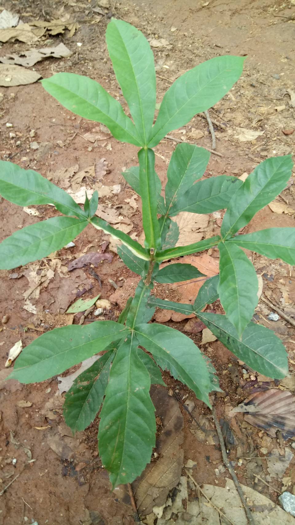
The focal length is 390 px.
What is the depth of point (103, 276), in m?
0.589
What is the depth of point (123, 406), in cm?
30.6
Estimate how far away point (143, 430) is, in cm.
30.5
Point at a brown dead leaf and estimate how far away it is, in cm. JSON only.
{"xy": [165, 458], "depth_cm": 44.7}
